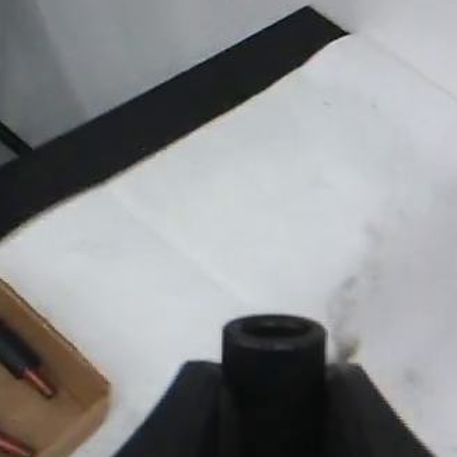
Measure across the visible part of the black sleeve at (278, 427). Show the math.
Actual span ≈ 1.6 cm
Edges: (222, 427), (323, 428)
Span in the image = √((323 - 222)² + (428 - 427)²) = 101 px
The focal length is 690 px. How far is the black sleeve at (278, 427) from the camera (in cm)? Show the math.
Depth = focal length · actual span / span in the image = 690 · 1.6 / 101 = 10.9 cm
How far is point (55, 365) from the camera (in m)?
0.444
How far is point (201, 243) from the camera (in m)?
0.590
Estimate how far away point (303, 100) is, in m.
0.729
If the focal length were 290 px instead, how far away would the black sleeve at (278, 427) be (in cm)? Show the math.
Depth = focal length · actual span / span in the image = 290 · 1.6 / 101 = 4.6 cm
